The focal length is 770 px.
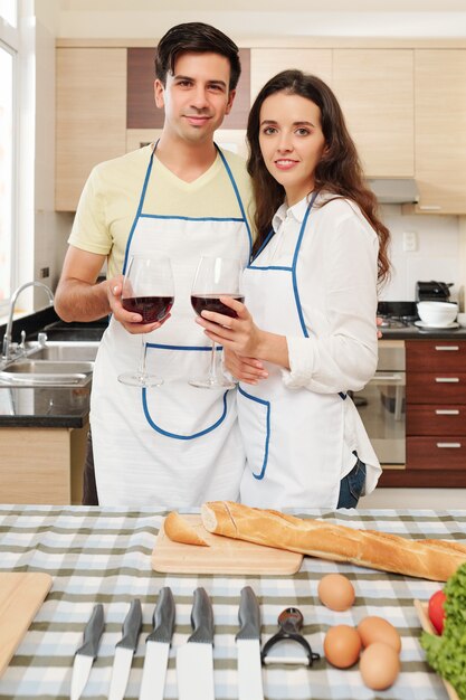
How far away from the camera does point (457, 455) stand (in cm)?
396

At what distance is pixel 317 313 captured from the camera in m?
1.50

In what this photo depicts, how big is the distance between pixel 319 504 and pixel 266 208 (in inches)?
25.4

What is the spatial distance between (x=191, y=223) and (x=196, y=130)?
195 millimetres

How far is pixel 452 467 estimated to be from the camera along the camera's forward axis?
3963 millimetres

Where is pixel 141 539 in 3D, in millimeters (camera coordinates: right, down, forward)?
(-134, 278, 1128)

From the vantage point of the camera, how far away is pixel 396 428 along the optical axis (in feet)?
12.9

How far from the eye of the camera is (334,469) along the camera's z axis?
60.4 inches

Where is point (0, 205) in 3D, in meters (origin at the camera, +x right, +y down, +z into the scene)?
(-1.12, -0.70, 3.70)

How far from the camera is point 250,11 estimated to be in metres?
4.37

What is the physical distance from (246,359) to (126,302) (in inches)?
11.4

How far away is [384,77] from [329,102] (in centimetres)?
283

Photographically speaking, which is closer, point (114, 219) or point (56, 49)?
point (114, 219)

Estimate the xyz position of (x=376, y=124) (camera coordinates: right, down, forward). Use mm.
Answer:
(772, -1215, 4152)

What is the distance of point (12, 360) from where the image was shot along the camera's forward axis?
9.91 ft

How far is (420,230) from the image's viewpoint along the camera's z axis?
4535 mm

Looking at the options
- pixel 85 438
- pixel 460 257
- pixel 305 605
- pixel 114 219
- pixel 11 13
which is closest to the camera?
pixel 305 605

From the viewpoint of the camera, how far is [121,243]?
1677mm

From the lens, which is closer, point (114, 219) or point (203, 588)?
point (203, 588)

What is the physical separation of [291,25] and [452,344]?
79.3 inches

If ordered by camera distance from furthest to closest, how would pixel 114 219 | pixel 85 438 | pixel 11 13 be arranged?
pixel 11 13
pixel 85 438
pixel 114 219

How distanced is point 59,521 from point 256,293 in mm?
627

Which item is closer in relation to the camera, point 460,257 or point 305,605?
point 305,605
